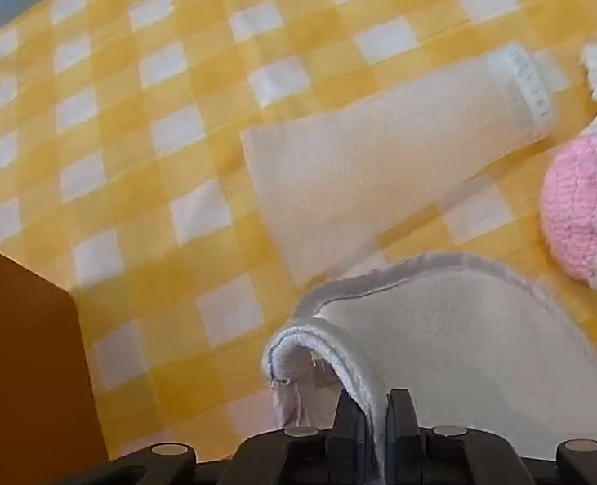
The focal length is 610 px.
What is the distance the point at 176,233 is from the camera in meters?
0.311

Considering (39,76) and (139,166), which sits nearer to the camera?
(139,166)

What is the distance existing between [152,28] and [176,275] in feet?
0.571

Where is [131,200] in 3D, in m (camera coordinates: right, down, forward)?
(-0.092, -0.023, 0.326)

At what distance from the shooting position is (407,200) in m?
0.282

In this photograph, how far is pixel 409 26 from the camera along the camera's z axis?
32.3 centimetres

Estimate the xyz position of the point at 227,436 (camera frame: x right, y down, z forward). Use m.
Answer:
(-0.034, 0.087, 0.267)

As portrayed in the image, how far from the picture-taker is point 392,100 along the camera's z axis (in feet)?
0.940

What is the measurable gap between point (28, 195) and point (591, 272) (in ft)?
1.029

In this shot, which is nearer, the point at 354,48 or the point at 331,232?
the point at 331,232

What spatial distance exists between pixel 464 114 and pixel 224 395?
0.559 feet

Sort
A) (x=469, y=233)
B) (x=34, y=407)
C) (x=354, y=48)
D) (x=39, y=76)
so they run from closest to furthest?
(x=34, y=407) < (x=469, y=233) < (x=354, y=48) < (x=39, y=76)

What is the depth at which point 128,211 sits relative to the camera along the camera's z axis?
32.4 cm

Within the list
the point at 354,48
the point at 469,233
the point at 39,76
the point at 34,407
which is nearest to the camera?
the point at 34,407

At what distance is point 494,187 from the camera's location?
27.7cm

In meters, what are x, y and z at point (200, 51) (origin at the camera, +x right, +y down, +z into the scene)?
(-0.061, -0.115, 0.355)

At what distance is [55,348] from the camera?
0.278 meters

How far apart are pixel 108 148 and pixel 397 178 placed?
0.564 feet

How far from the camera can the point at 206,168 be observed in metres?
0.321

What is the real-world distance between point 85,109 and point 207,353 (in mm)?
182

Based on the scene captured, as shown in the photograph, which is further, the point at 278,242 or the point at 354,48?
the point at 354,48

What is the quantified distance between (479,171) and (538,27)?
0.325 feet

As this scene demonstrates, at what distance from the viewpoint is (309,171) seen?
11.51 inches
